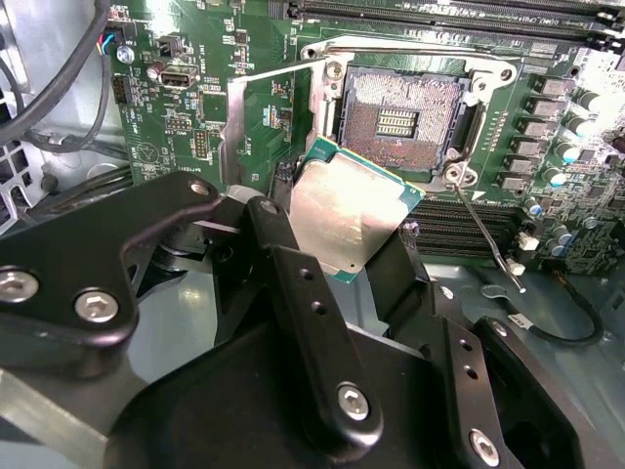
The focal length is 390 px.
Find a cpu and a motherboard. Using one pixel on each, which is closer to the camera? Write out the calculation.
Cpu: at (350, 207), depth ≈ 14.4 cm
Motherboard: at (194, 117), depth ≈ 20.0 cm
Comparison: 14.4 < 20.0
Answer: cpu
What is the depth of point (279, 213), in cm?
11.9
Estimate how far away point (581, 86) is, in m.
0.186
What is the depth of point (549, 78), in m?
0.181
